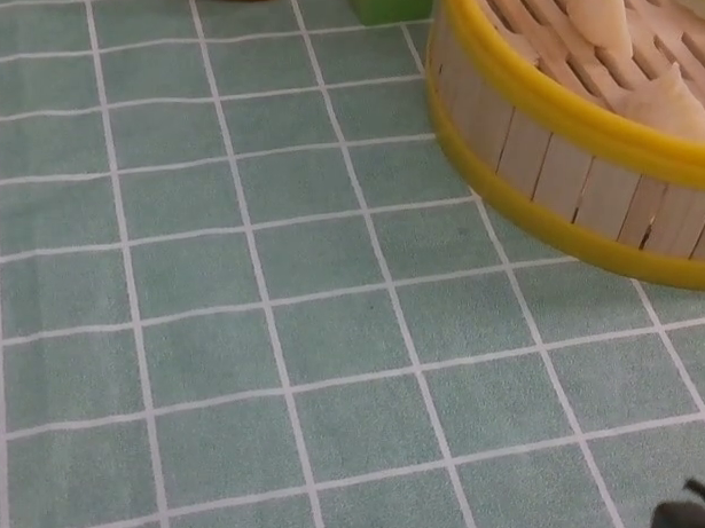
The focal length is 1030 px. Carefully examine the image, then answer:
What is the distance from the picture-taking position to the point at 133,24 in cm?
49.3

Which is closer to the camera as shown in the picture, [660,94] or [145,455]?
[145,455]

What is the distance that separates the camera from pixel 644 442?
1.173ft

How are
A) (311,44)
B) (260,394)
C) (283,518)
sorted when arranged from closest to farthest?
(283,518), (260,394), (311,44)

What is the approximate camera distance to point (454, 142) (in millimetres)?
436

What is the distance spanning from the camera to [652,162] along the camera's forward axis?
0.37 metres

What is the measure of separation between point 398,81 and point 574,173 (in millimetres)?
121

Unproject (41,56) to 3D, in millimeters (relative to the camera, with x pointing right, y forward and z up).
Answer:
(-140, 475, 94)

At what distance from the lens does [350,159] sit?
44.2 centimetres

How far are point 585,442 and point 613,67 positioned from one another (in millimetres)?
173

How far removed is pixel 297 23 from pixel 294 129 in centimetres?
7.5

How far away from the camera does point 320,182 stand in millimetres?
432

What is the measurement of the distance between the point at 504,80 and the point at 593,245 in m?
0.07

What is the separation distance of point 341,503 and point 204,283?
0.11 m

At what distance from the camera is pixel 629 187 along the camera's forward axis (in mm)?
377

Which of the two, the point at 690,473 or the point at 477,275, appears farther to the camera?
the point at 477,275

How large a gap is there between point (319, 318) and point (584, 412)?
0.334 feet

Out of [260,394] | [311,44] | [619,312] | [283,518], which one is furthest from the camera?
[311,44]

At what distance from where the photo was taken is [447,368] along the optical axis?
37.4 cm

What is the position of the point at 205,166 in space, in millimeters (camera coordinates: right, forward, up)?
(-61, 434, 41)

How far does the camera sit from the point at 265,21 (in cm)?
50.2

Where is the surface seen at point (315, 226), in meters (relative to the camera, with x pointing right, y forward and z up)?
(-0.015, 0.416, 0.015)
